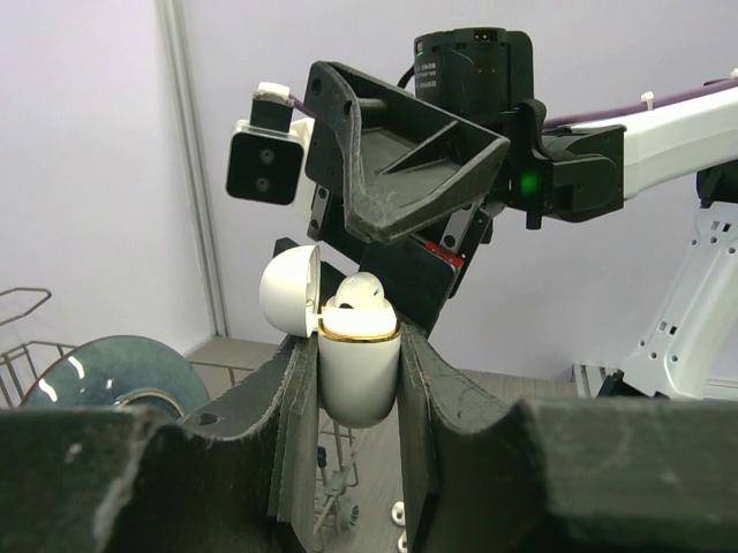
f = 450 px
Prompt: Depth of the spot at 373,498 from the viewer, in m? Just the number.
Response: 0.520

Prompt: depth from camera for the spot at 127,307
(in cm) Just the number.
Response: 77.8

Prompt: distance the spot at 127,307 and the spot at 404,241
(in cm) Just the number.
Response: 71.3

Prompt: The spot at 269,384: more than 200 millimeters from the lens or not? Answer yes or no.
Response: No.

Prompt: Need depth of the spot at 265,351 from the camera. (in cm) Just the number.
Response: 89.0

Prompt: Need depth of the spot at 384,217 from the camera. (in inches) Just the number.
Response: 5.2

